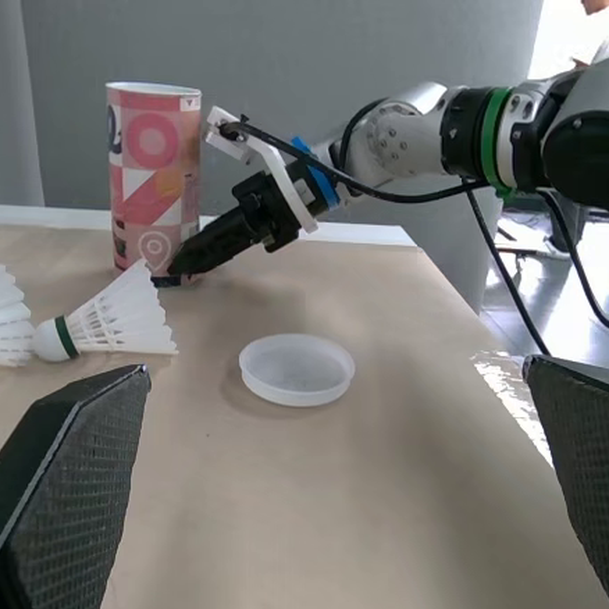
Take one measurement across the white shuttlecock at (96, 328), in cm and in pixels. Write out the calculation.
Physical span ≈ 7.5 cm
Opposite edges: (36, 351), (160, 305)
Span in pixels = √((160 − 36)² + (351 − 305)²) = 132 px
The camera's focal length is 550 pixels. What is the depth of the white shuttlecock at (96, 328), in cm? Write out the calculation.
Depth = focal length × physical span ÷ span in pixels = 550 × 7.5 ÷ 132 = 31.2 cm
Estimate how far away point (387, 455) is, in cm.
26.0
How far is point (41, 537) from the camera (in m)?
0.062
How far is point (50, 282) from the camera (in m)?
0.423
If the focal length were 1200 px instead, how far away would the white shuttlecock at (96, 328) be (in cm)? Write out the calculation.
Depth = focal length × physical span ÷ span in pixels = 1200 × 7.5 ÷ 132 = 68.2 cm
